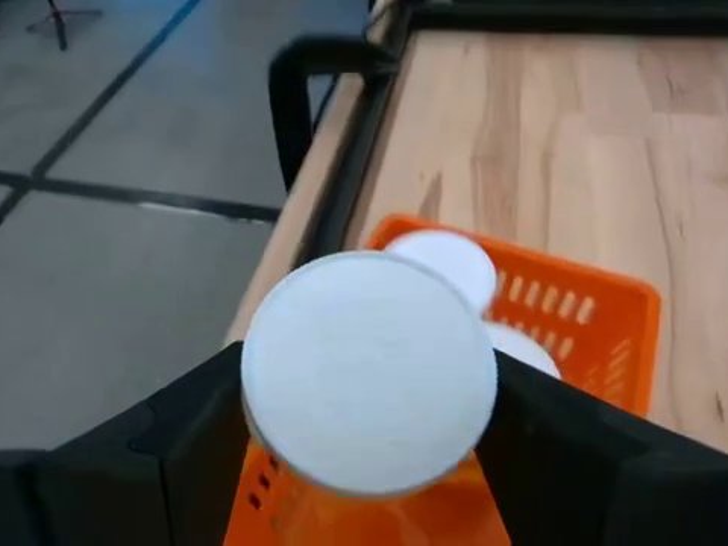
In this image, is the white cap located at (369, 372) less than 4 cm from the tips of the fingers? yes
